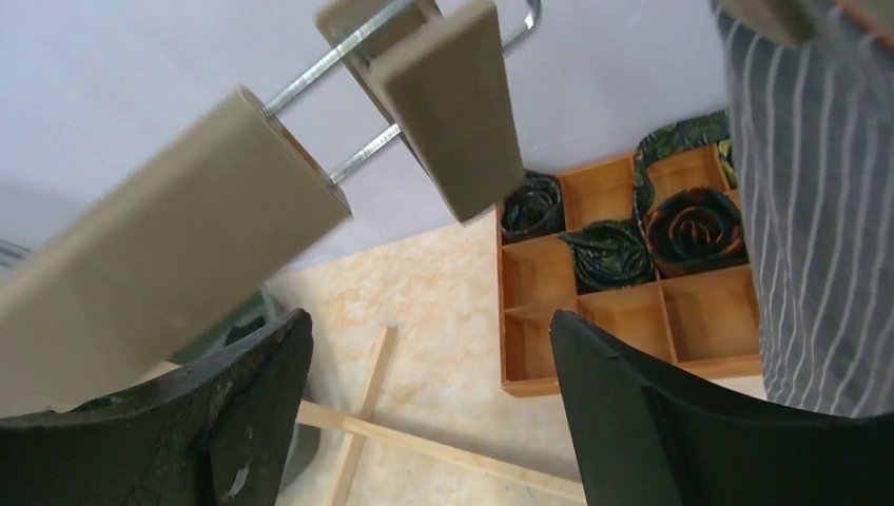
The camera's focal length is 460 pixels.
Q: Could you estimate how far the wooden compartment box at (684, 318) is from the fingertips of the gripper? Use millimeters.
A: 405 millimetres.
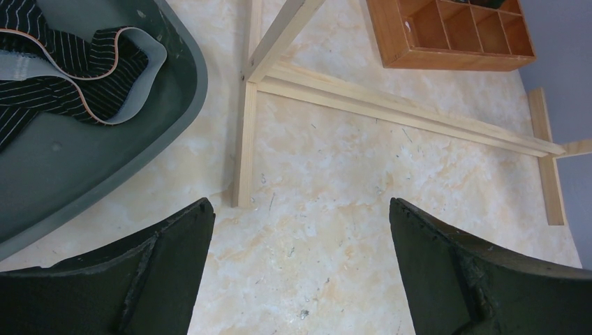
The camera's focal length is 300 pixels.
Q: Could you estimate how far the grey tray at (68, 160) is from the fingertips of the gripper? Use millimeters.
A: 210 millimetres.
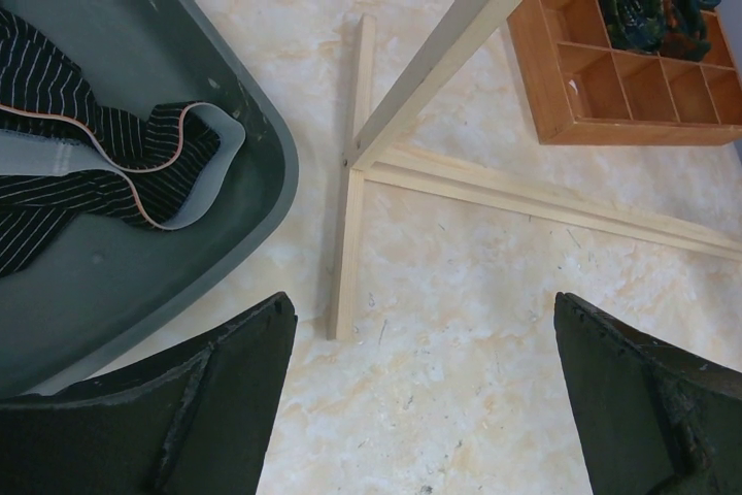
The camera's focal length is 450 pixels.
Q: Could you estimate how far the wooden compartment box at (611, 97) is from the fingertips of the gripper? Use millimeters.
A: 427 millimetres.
